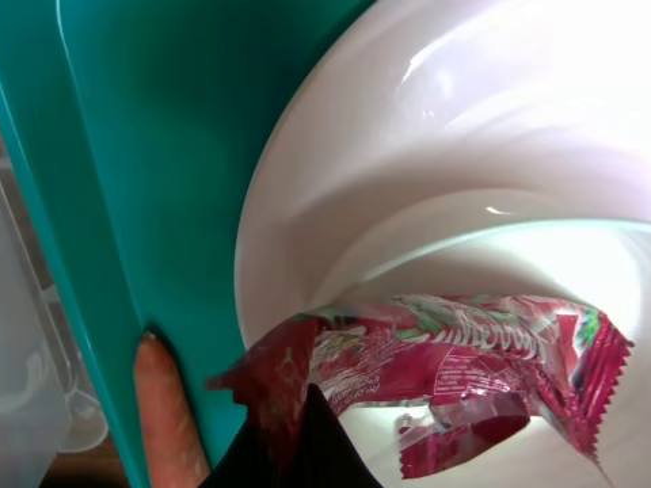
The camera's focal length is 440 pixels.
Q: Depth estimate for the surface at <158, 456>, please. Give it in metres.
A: Depth: 0.160 m.
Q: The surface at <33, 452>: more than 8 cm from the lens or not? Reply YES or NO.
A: YES
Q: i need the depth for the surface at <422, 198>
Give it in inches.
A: I'd say 5.0 in.
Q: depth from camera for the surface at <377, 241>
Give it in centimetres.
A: It's 13.3 cm away.
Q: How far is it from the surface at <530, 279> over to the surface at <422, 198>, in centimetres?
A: Close to 4.3 cm.
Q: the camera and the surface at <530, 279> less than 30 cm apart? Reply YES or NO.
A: YES
